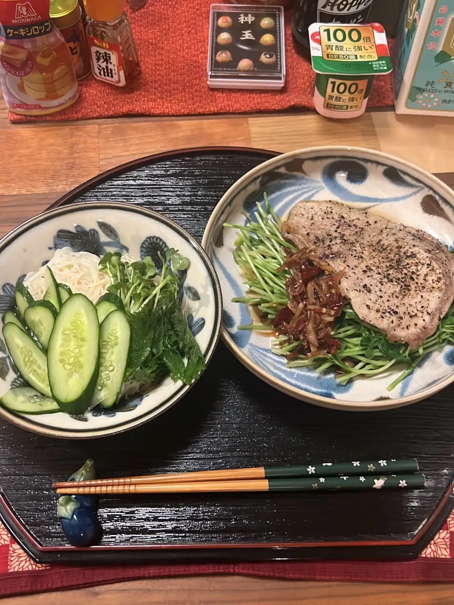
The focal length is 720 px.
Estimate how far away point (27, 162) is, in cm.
60.3
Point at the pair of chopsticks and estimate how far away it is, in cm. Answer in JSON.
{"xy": [262, 479], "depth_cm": 42.3}
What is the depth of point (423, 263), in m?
0.48
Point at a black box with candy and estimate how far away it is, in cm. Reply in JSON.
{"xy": [246, 47], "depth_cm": 65.2}
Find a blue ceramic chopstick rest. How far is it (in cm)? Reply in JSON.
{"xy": [80, 512], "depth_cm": 40.8}
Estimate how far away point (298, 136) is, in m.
0.63
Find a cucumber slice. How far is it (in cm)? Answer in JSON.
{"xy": [74, 354], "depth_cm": 40.4}
